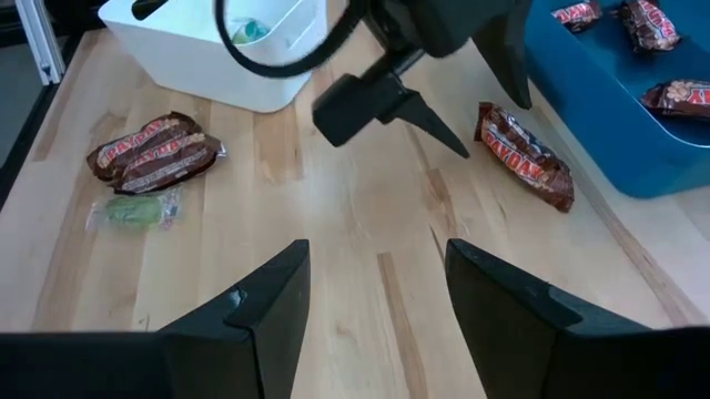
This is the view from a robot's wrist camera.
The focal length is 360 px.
Relative to the gripper, the blue tray at column 590, row 75 is on the right.
The remaining forward travel before the fingers are even with the blue tray at column 590, row 75 is 18.1 centimeters.
